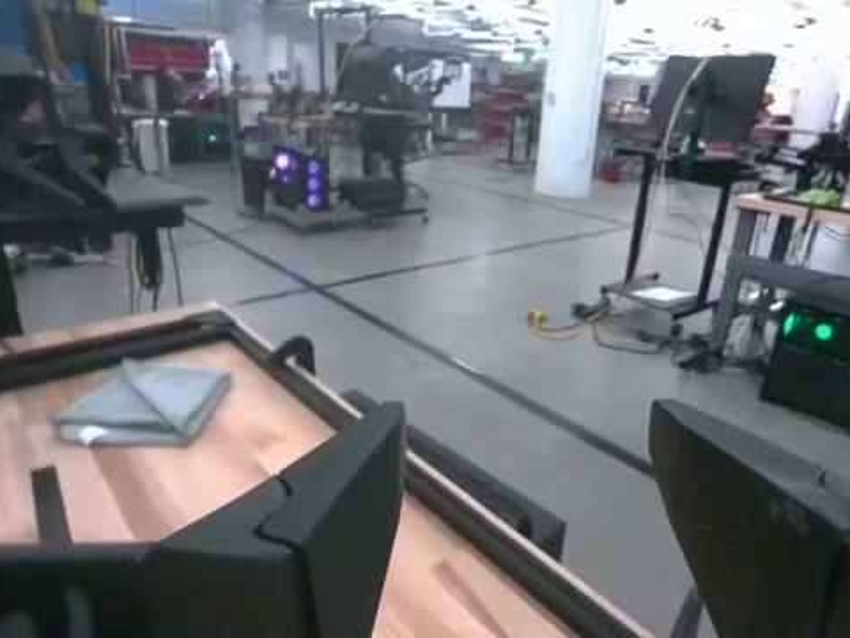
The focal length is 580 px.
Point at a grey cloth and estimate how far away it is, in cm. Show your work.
Position in the image: (149, 408)
Edges: (75, 403), (218, 403)
Size in pixels = 218 - 75 = 143 px
Physical size: about 16.1 cm
Distance = focal length * physical size / size in pixels = 580 * 16.1 / 143 = 65.3 cm
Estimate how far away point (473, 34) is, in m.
5.36
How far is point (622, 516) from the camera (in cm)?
179.4
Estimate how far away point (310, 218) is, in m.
4.61
